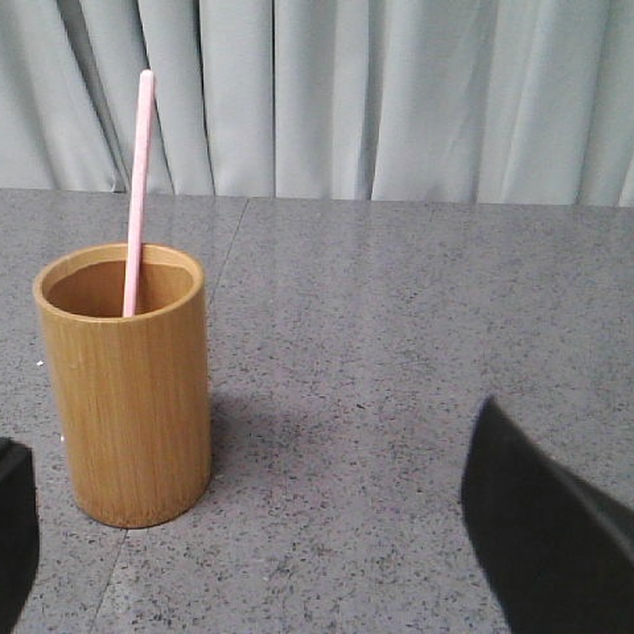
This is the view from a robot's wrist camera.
Scanning this photo from top to bottom, which do you reach first, the bamboo cylinder at (128, 375) or the thin pink-white chopstick at (147, 78)? the thin pink-white chopstick
Would the bamboo cylinder at (128, 375) be in the half of this photo touching the neighbouring image if the neighbour went on the right? no
